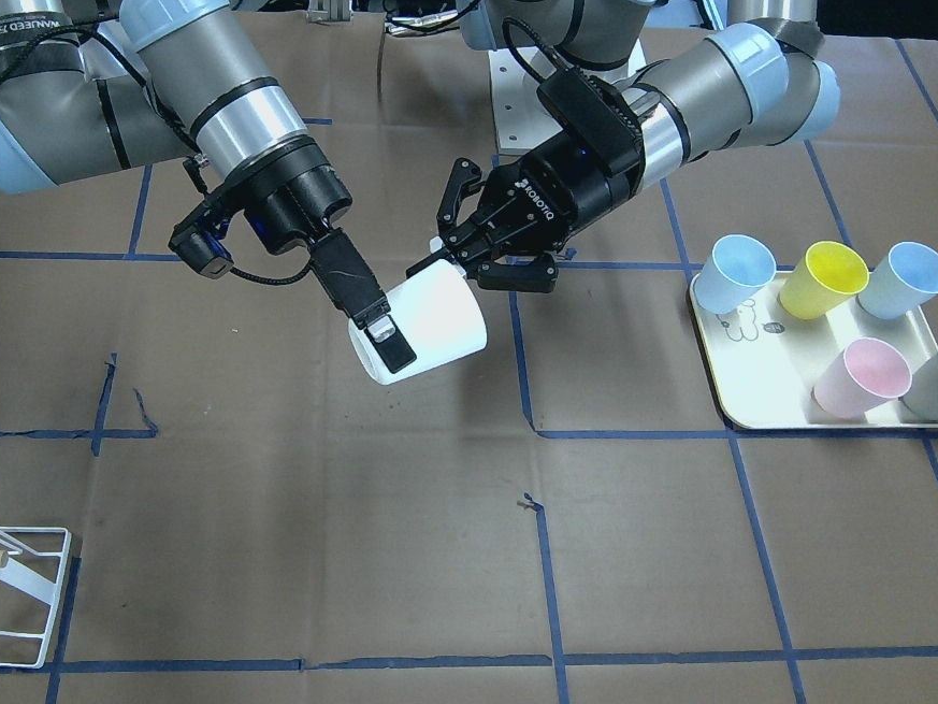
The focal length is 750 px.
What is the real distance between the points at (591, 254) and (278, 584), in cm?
57.2
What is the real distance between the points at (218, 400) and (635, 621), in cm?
50.9
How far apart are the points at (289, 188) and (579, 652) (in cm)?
54.7
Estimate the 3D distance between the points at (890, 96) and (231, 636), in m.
1.233
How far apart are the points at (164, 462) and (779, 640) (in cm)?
67.2
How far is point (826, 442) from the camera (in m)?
0.873
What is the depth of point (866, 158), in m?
1.104
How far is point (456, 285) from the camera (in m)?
0.545
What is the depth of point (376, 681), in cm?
72.4
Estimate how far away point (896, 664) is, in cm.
76.1
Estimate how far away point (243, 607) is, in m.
0.756
